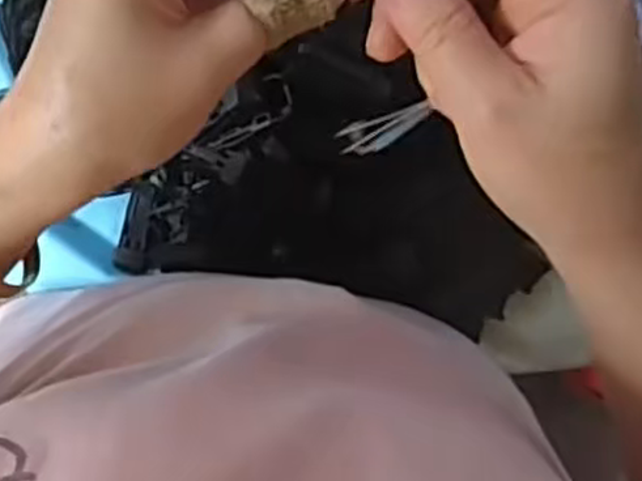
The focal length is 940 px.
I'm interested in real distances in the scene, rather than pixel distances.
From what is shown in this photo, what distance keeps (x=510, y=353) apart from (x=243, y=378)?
304 millimetres

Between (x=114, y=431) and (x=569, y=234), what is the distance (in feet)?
0.45

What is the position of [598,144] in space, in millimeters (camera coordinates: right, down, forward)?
(73, -26, 253)

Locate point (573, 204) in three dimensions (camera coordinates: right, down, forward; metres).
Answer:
(0.069, -0.010, 0.265)

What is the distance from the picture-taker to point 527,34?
10.22 inches

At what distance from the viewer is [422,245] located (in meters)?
0.46

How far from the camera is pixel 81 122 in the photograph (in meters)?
0.25

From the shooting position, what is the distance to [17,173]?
10.24 inches

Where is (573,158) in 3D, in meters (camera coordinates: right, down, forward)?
(0.067, -0.022, 0.256)

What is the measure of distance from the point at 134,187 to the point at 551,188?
0.986 ft

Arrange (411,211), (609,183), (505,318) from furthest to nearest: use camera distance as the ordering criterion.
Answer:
(505,318), (411,211), (609,183)

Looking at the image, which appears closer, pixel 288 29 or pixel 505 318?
pixel 288 29

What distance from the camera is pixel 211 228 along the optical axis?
19.12 inches

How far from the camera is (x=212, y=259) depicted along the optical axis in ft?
1.64

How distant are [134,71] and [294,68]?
0.507 feet

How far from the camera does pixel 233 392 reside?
254 mm

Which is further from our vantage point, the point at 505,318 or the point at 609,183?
the point at 505,318

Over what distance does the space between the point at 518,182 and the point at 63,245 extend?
32.0 centimetres

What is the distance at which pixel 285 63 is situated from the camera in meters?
0.40

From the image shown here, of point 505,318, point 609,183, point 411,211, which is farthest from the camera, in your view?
point 505,318

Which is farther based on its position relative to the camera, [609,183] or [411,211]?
[411,211]

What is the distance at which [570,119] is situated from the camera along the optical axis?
0.25 metres

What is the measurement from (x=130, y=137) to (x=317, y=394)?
0.09 m
